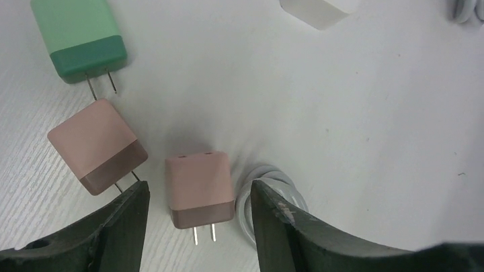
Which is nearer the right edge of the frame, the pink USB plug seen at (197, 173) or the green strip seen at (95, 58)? The pink USB plug.
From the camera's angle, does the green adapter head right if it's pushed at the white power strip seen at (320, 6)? Yes.
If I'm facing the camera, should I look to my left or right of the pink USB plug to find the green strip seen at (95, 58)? Right.
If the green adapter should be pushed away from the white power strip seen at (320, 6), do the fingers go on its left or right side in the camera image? Right.
